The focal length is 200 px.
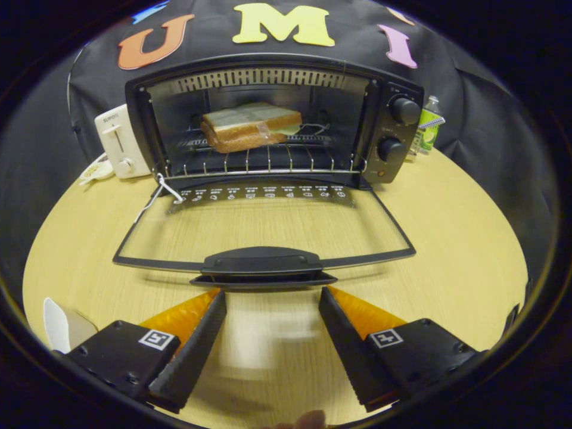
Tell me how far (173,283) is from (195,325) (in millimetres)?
84

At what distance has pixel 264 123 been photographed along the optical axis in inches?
7.17

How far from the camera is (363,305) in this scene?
108 millimetres

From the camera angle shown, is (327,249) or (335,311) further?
(327,249)

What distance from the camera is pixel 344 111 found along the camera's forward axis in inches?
8.55

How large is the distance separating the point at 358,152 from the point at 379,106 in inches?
2.90

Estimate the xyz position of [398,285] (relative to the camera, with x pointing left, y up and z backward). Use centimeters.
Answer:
(-11.3, -7.8, -15.9)

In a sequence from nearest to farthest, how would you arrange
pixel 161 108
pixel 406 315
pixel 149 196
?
pixel 406 315
pixel 161 108
pixel 149 196

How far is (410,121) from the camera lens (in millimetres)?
162

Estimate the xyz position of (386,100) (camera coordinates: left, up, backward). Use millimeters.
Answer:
(-109, 140, -153)

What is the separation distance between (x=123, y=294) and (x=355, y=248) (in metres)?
0.244

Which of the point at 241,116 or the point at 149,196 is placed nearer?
the point at 241,116

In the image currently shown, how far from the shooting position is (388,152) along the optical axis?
0.641ft

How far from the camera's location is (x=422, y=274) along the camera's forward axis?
165mm

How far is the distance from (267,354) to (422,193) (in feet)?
1.095

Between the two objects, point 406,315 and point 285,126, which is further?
point 285,126

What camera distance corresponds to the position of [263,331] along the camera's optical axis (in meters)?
0.126

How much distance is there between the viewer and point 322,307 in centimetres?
13.3

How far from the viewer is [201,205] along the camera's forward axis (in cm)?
22.0

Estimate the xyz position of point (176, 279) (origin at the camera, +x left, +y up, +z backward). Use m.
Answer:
(0.103, -0.070, -0.153)

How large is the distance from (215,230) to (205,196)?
2.45 inches

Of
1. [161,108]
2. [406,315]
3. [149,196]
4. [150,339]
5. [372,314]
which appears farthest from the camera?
[149,196]

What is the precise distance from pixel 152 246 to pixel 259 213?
12.7cm
